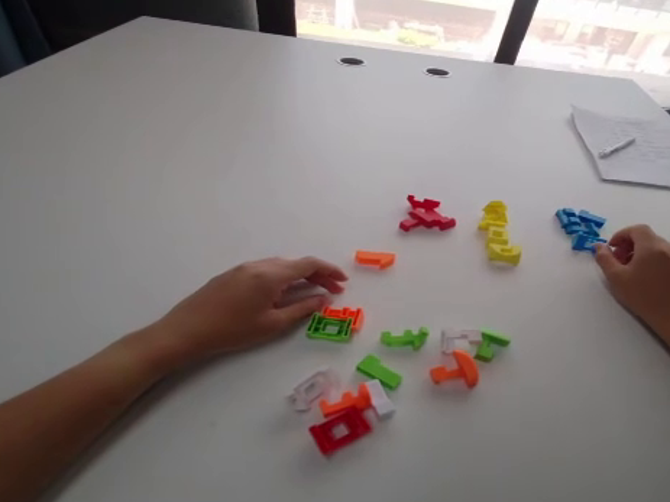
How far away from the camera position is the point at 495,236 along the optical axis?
0.511 m

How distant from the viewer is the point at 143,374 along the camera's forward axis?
363 millimetres

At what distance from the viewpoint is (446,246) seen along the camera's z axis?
516 millimetres

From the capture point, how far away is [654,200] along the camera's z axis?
599 millimetres

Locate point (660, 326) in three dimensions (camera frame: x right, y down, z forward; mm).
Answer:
(299, 94, 382)

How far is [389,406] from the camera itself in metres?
0.360

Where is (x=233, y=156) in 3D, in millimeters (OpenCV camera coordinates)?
(-137, -180, 657)

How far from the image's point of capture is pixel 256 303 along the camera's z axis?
38.9 cm

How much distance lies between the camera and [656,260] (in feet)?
1.299

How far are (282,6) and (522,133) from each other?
1242 mm

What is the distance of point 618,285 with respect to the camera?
43.1 cm

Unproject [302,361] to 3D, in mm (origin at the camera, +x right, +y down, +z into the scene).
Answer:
(-22, 117, 393)

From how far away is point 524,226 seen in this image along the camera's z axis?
1.803 feet
